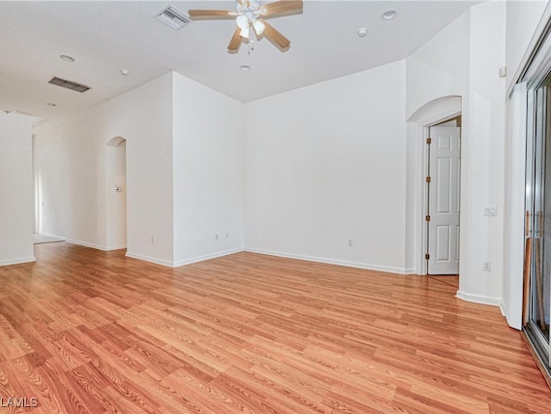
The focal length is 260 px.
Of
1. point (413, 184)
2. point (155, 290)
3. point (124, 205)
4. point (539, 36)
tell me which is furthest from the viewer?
point (124, 205)

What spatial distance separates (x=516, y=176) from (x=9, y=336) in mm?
4872

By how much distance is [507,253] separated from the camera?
2532 millimetres

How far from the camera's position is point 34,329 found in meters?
2.47

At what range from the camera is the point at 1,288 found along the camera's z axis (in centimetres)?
362

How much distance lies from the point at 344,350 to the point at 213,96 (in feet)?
16.9

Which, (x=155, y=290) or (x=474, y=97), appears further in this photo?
(x=155, y=290)

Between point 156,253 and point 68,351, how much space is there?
295 cm

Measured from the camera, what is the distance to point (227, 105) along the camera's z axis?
225 inches

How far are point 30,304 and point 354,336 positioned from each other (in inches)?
143

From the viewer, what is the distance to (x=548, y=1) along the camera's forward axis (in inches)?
63.5

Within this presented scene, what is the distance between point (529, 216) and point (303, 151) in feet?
11.8

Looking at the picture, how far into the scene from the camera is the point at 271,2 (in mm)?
2787

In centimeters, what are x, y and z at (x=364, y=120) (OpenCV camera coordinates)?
(157, -151, 449)

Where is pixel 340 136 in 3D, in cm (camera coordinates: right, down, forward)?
(121, -131, 474)

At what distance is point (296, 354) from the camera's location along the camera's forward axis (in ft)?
6.66

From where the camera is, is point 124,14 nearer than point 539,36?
No

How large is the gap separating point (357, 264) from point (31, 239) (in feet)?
21.1

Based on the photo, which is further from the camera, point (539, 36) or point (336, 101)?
point (336, 101)

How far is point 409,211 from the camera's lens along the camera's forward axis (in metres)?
4.17

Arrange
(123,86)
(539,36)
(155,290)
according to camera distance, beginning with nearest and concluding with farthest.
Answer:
(539,36) < (155,290) < (123,86)

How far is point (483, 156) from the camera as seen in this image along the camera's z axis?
2.95 m

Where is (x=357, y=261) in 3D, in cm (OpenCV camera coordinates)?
(148, 97, 459)
